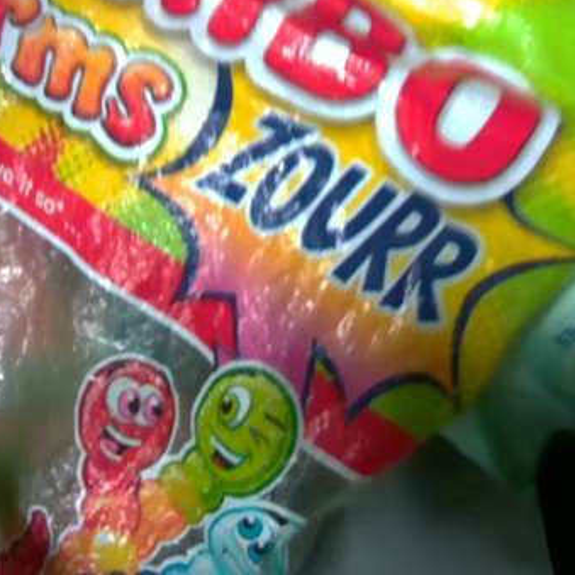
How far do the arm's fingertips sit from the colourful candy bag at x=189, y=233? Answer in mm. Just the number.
44
